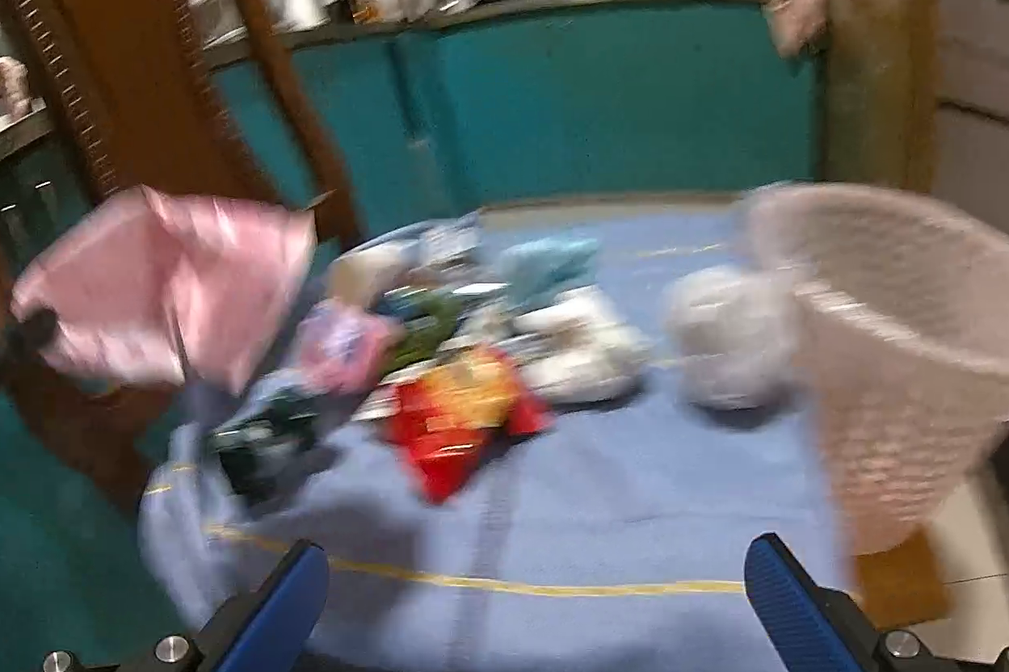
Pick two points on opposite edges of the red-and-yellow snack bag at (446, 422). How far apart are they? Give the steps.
True span ≈ 7.7 cm
Edges: (400, 454), (520, 374)
Span in the image = √((520 - 400)² + (454 - 374)²) = 144 px
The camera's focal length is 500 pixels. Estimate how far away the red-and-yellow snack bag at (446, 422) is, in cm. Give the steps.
Depth = focal length × true span / span in the image = 500 × 7.7 / 144 = 26.7 cm
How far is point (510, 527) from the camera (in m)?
0.228
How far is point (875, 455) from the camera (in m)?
0.285
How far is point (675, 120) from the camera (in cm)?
144.5
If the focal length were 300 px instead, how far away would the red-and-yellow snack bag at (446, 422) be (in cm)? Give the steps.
Depth = focal length × true span / span in the image = 300 × 7.7 / 144 = 16.0 cm
